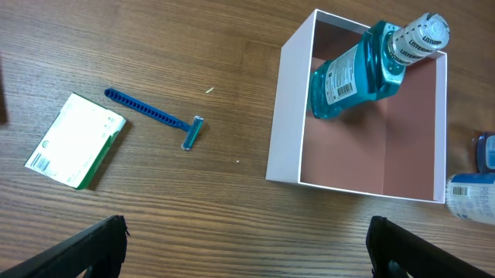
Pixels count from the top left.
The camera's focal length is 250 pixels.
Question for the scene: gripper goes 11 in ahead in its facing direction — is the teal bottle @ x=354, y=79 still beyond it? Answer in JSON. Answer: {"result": false}
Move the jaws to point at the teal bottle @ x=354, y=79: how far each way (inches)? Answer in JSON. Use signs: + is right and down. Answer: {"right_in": 4.5, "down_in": -0.5}
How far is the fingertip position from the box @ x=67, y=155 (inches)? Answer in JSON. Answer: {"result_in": 9.4}
